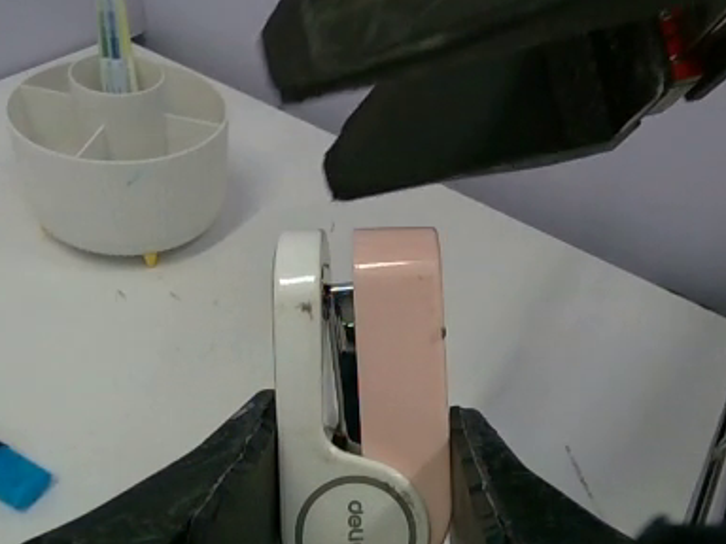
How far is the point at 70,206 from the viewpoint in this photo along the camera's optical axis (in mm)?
509

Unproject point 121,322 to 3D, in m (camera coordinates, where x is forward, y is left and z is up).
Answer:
(0.507, 0.162, -0.034)

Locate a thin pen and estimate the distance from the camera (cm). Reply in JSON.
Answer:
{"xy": [110, 23], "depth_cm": 52.6}

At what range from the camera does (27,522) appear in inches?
15.21

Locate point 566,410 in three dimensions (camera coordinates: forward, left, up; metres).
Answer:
(0.497, -0.140, -0.095)

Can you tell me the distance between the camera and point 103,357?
0.481m

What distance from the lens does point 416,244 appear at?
0.131 m

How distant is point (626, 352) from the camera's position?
55.2cm

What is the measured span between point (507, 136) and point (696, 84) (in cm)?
4.7

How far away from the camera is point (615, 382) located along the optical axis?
52.5 cm

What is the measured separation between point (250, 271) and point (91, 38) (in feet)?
1.306

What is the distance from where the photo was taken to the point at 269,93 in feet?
2.662

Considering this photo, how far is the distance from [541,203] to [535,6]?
60.5 centimetres

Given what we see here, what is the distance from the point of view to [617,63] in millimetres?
181

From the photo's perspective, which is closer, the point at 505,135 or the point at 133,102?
the point at 505,135

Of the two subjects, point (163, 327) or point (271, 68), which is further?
point (163, 327)

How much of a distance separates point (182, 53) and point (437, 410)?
807mm

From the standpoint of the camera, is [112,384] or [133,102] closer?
[112,384]
